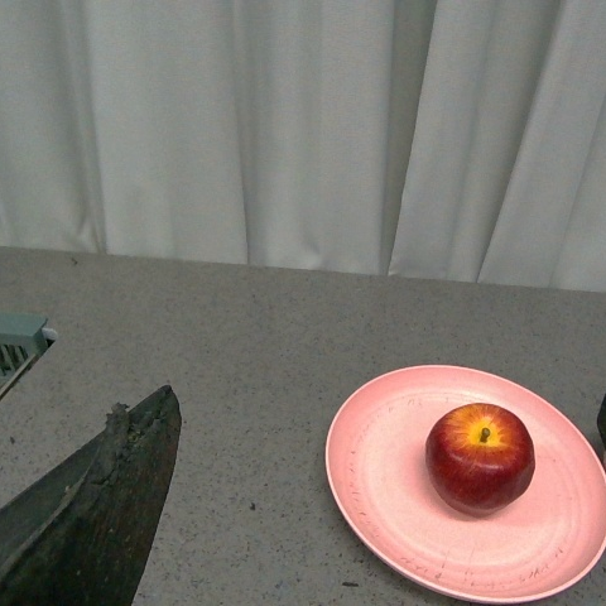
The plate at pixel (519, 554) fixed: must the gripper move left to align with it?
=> No
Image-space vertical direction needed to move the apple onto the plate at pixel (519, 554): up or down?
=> Down
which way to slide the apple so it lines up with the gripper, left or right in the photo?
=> Left
